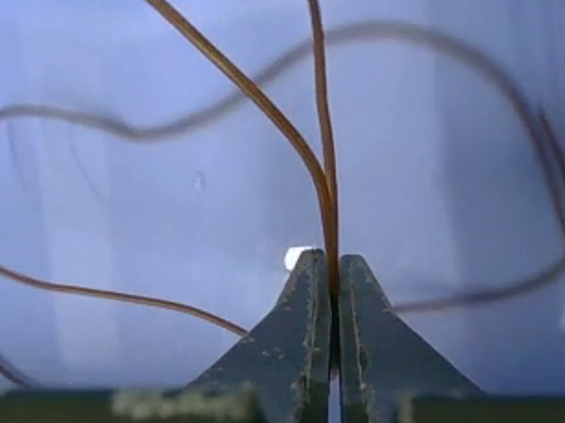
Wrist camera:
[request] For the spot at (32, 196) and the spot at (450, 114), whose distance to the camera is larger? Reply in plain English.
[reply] The spot at (32, 196), by depth.
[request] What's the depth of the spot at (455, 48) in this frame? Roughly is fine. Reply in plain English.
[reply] It's about 8 in away.
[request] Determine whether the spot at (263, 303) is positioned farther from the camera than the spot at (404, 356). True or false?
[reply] true
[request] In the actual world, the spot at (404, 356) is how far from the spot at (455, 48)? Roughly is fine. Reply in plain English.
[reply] About 5 in, straight-line.
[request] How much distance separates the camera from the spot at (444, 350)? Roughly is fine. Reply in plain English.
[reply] Somewhere near 8 in.
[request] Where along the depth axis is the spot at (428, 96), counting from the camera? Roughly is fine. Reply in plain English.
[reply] About 8 in from the camera.
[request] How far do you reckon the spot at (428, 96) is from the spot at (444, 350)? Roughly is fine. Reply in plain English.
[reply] They're about 3 in apart.
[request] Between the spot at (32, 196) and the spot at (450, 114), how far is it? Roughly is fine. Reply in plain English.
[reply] 5 in
